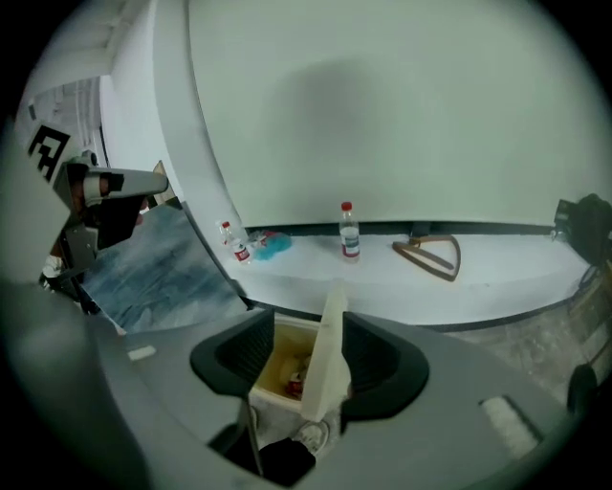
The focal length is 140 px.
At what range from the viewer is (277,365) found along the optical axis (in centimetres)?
46.5

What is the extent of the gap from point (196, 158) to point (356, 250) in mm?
817

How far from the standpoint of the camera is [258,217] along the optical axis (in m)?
0.73

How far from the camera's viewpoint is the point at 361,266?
19.78 inches

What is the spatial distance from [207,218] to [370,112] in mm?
790

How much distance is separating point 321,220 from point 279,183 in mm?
237

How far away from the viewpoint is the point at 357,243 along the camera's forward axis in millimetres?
473

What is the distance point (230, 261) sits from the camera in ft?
2.44

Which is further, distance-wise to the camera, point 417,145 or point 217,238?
point 217,238

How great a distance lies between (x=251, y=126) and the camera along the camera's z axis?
0.46 metres

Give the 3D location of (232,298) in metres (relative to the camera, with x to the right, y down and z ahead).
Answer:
(-0.436, 0.336, 0.758)

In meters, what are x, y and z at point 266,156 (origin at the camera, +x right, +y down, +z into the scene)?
(-0.164, -0.338, 0.519)

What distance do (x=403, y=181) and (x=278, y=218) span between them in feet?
1.77

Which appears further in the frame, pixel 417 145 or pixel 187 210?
pixel 187 210

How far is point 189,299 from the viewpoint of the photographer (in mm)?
523

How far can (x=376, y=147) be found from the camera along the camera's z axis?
379 millimetres

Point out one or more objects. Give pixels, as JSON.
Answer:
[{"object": "wooden hanger", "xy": [430, 254]}, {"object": "white ledge", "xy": [497, 287]}]
